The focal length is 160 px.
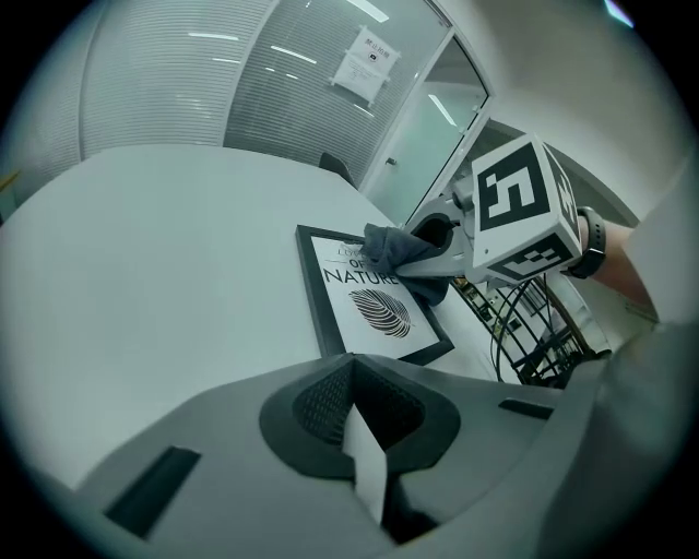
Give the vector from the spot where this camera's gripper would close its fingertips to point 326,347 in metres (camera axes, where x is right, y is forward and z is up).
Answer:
(-0.027, 0.003, 0.001)

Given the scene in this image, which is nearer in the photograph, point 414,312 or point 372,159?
point 414,312

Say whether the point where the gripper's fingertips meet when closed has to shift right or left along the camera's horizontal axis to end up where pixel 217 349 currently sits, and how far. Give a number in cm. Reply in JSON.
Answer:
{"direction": "left", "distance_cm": 9.1}

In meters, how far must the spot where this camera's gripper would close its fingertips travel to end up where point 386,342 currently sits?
0.04

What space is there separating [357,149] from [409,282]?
4.550 ft

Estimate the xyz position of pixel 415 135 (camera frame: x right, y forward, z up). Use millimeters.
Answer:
(894, 1824, 1979)

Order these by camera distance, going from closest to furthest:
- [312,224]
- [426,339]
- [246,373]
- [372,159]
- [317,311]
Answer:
[246,373], [317,311], [426,339], [312,224], [372,159]

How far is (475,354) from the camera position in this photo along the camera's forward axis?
208 millimetres

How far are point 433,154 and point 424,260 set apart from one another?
2.46m

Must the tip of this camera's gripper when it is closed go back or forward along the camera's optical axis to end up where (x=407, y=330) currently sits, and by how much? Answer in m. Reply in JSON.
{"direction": "forward", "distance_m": 0.057}

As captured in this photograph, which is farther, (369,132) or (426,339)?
(369,132)

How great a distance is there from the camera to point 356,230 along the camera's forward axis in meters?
0.30

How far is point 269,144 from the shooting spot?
84.2 cm

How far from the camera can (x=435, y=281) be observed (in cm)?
20.9

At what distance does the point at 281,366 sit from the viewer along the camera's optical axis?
93 millimetres

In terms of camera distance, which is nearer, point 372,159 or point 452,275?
point 452,275

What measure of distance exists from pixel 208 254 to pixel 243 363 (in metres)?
0.11

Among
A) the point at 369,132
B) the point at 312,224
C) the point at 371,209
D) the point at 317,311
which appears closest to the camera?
the point at 317,311

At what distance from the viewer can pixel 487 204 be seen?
0.09 m

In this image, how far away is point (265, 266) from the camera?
146mm

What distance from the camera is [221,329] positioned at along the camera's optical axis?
91 millimetres

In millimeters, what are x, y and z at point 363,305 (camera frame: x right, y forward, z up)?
(11, 165, -29)

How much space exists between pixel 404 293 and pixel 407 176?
8.124 ft

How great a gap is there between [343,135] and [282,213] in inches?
48.25

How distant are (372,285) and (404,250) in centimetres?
5.6

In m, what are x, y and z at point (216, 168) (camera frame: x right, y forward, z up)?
(-0.289, 0.257, 0.231)

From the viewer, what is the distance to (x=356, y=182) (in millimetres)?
1397
